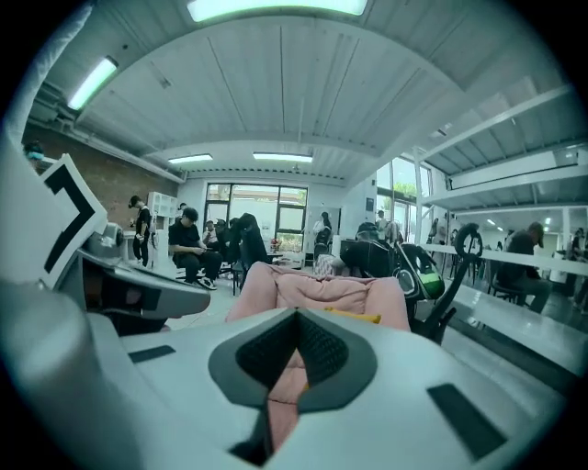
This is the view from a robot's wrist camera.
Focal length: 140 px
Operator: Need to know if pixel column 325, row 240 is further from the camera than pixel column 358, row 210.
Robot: nope
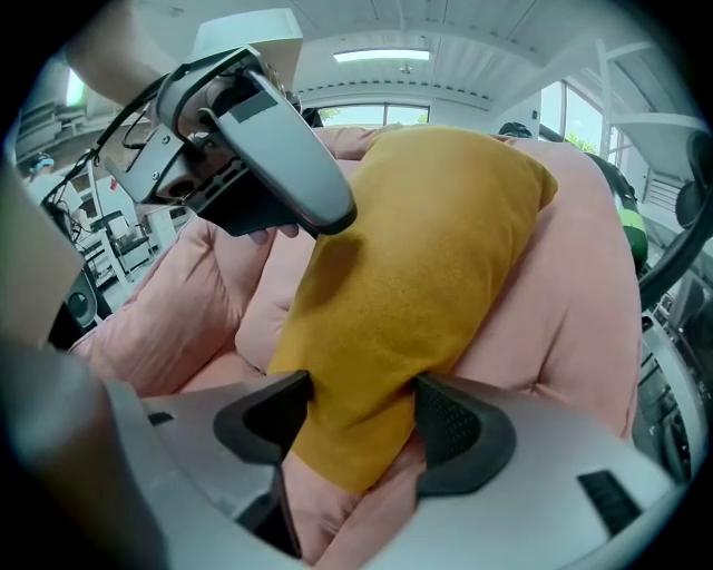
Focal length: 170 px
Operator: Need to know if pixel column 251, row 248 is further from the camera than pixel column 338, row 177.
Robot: yep
